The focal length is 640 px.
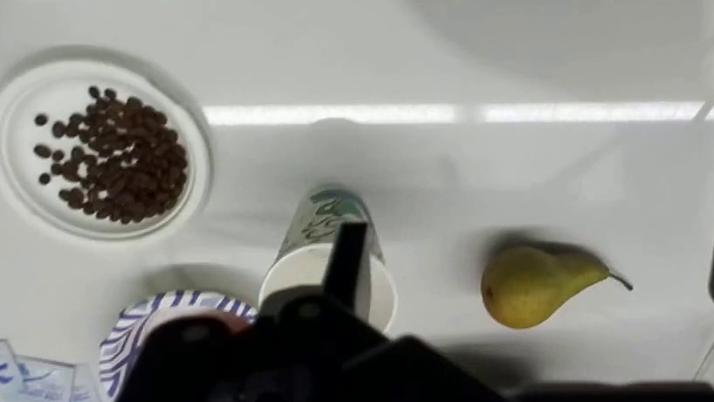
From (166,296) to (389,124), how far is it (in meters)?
0.212

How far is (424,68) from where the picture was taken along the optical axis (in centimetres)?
45.6

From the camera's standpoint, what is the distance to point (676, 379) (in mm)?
597

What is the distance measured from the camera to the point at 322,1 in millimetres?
434

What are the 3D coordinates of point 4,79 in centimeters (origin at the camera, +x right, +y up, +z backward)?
(-23.9, 8.4, -46.2)

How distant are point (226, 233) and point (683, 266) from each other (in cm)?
38.8

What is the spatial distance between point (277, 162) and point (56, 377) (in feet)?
0.916

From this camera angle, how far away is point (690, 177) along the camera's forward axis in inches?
19.54

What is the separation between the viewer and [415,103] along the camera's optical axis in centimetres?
46.8

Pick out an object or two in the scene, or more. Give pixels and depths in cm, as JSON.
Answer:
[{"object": "pear", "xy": [537, 287], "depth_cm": 48.0}]

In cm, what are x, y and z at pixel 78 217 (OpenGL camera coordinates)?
(-20.8, -1.1, -50.8)

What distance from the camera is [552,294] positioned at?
0.484 m

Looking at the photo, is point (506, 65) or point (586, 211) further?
point (586, 211)

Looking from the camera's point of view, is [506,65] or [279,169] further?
[279,169]

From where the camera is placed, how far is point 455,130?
1.569 ft

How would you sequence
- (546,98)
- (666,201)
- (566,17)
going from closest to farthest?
1. (566,17)
2. (546,98)
3. (666,201)

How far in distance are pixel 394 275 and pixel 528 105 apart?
0.180 m

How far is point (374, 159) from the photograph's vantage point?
489mm
